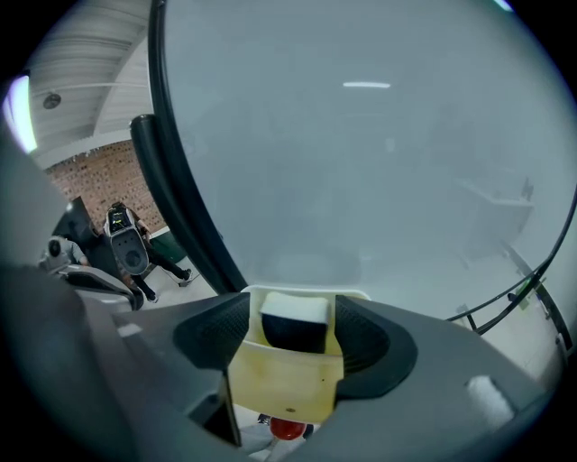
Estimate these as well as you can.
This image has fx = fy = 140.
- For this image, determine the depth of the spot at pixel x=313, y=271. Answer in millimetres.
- Roughly 106 mm.
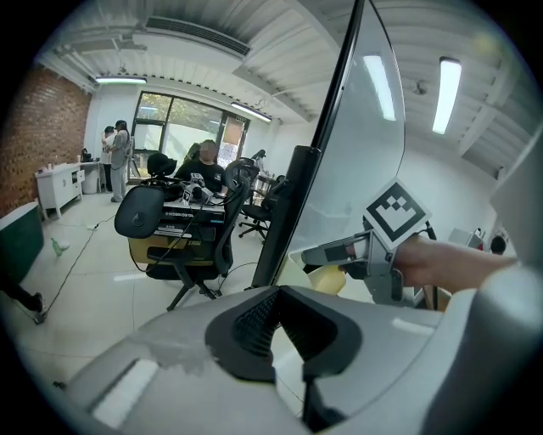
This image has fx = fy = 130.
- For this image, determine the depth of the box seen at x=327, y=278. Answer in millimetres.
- Roughly 213 mm.
